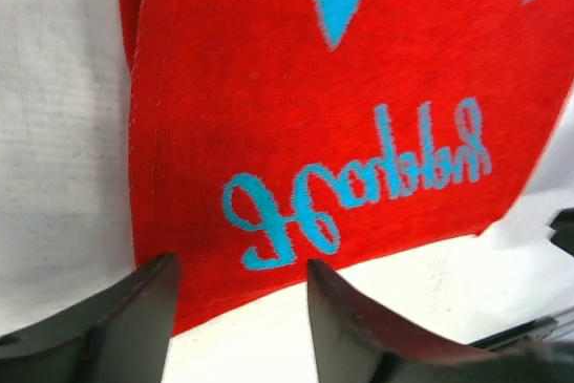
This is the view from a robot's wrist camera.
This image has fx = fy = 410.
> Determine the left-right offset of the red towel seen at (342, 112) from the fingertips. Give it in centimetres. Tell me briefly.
Maybe 4.0cm right.
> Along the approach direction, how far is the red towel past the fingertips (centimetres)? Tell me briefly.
Still 6.0cm.
